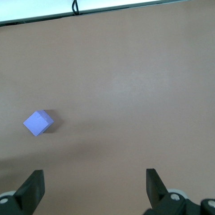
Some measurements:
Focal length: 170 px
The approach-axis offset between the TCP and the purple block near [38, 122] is 38.4 cm.
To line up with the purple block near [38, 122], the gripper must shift left.
